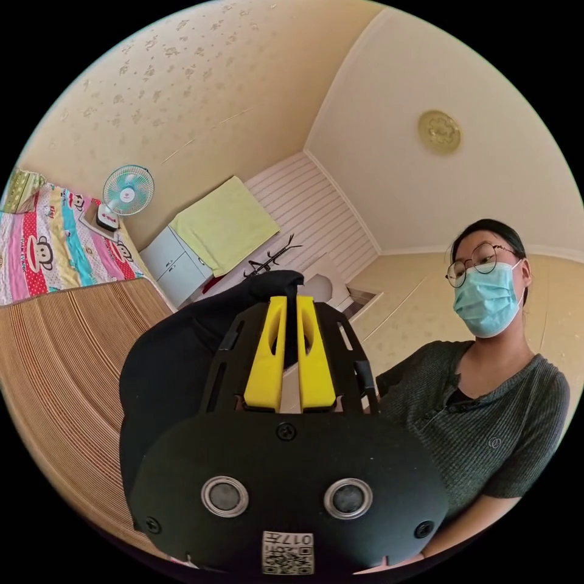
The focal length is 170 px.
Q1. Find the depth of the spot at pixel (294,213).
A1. approx. 2.08 m

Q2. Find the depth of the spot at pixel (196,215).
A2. approx. 1.52 m

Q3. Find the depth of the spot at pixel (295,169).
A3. approx. 2.02 m

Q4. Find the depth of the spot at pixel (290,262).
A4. approx. 2.13 m

